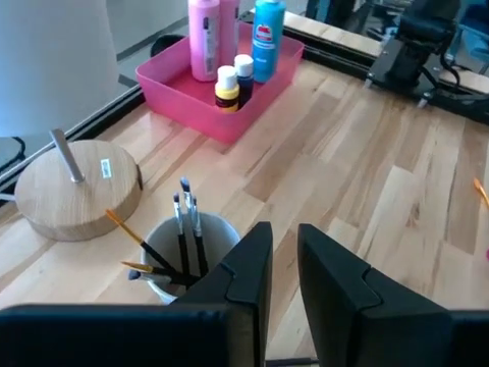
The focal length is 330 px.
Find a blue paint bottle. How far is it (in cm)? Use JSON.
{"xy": [268, 32], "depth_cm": 54.6}
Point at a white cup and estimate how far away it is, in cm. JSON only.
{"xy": [220, 234], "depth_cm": 29.8}
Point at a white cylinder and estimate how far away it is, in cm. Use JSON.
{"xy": [23, 65], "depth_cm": 22.1}
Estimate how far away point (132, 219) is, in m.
0.41
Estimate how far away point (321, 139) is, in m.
0.54
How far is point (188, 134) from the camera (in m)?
0.52
